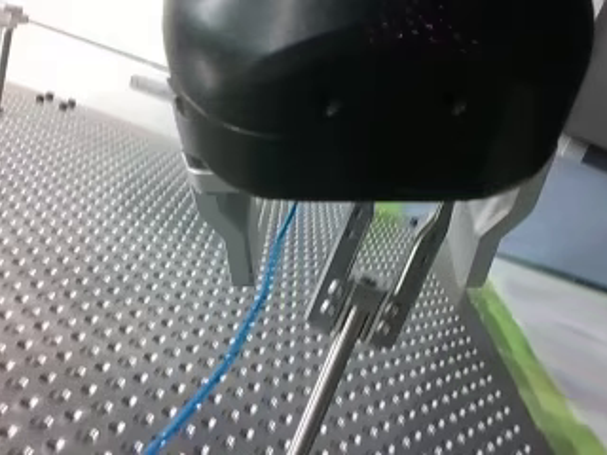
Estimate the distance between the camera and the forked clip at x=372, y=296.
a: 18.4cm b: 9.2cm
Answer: a
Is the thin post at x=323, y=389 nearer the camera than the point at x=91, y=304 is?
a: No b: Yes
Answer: b
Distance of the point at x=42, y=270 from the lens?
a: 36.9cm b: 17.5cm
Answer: a
